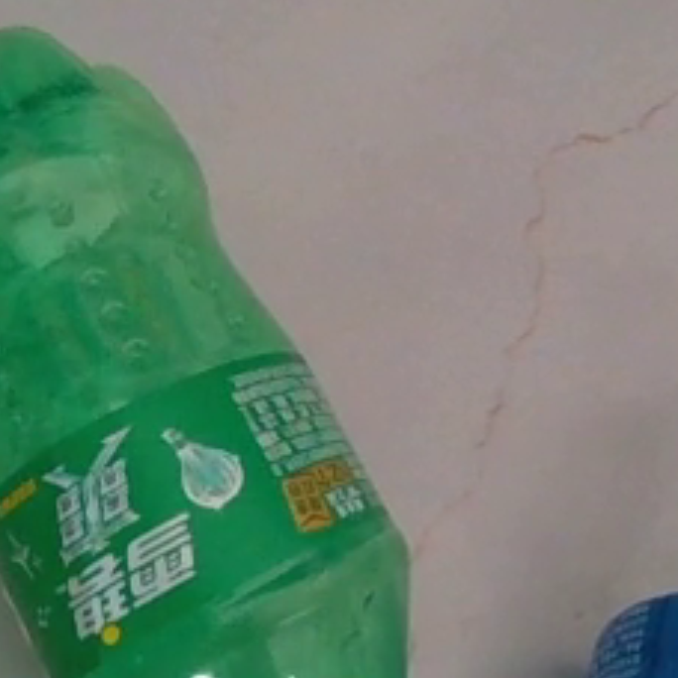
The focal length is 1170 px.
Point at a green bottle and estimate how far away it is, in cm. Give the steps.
Location: (194, 548)
Endpoints: (13, 600), (338, 427)
Size in the image = √((338 - 13)² + (600 - 427)²) = 368 px
True size ≈ 5.5 cm
Distance = focal length × true size / size in the image = 1170 × 5.5 / 368 = 17.5 cm
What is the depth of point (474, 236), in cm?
29.3
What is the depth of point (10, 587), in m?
0.177
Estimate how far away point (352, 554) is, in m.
0.177
